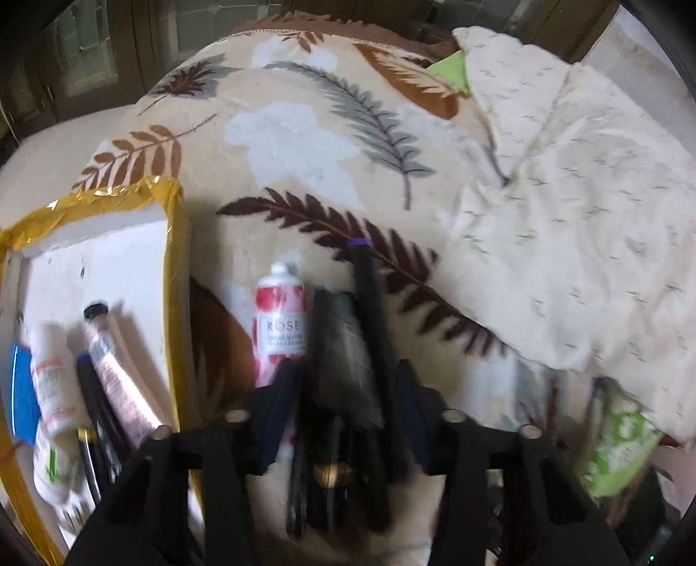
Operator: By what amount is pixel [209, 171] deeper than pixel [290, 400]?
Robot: The additional distance from the camera to pixel [209, 171], beyond pixel [290, 400], is 5.7 centimetres.
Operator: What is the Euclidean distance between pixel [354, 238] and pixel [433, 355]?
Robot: From pixel [354, 238] to pixel [433, 355] it is 8.8 centimetres.
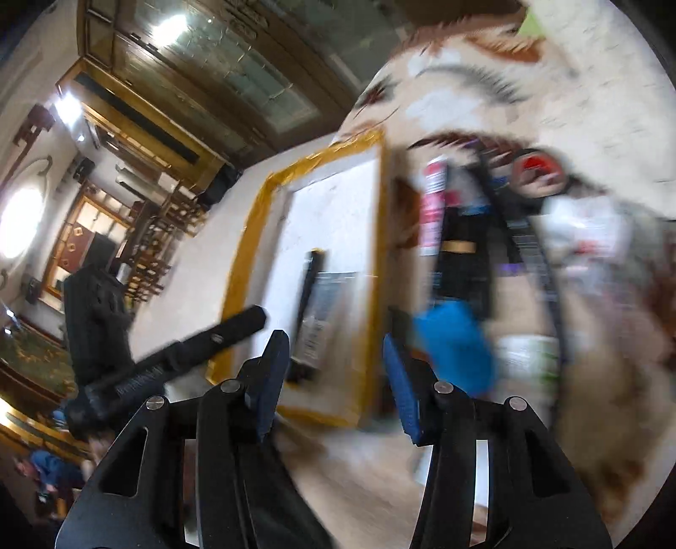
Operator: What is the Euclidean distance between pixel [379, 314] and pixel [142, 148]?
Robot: From pixel [379, 314] to pixel [142, 148] it is 290.5 centimetres.
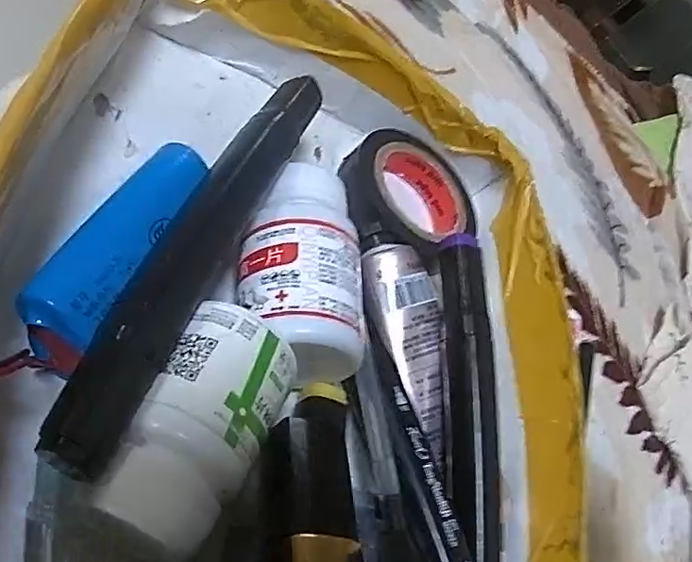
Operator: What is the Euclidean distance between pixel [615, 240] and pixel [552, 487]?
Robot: From pixel [615, 240] to pixel [552, 487] it is 25.2 centimetres.
